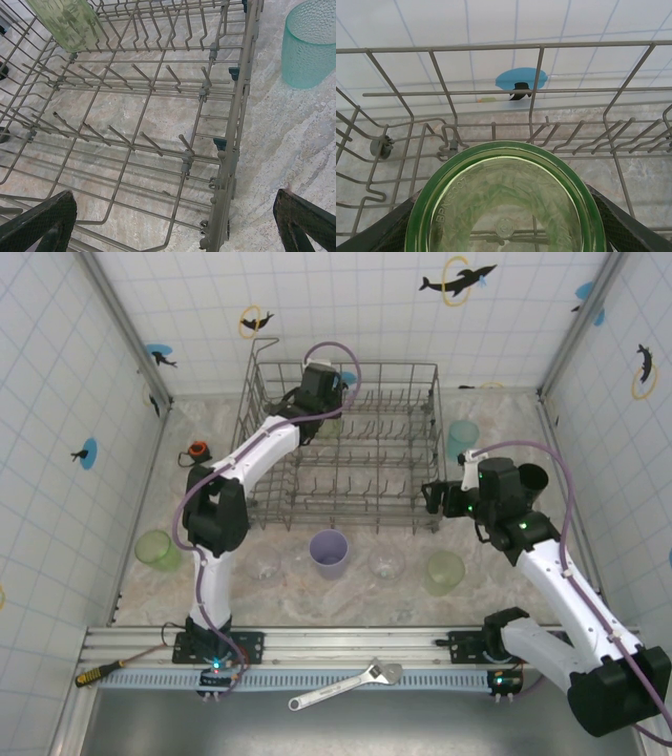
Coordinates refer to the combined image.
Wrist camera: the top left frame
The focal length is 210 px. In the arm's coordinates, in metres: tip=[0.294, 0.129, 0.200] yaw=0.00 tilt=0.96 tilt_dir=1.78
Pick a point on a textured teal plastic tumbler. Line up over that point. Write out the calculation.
Textured teal plastic tumbler: pixel (313, 44)
Spot straight below the gripper: (217, 221)
Offset right in the image ≈ 0.127 m
Offset up in the image ≈ 0.164 m
Image right, in the arm's axes = (cos(yaw), sin(yaw)) = (cos(0.00), sin(0.00)) = (1.000, 0.000)
Image up, in the arm's axes = (-sin(yaw), cos(yaw)) = (0.000, 1.000)
Move = offset right × image right + offset up × image up = 0.127 × (1.000, 0.000) + 0.164 × (0.000, 1.000) = (0.127, 0.164) m
Target = tip + move = (0.294, 0.129) + (0.127, 0.164) = (0.421, 0.293) m
Length of the move = √(0.127² + 0.164²) = 0.207 m
Lined up already (within 0.02 m)? 0.207 ≥ 0.02, so no
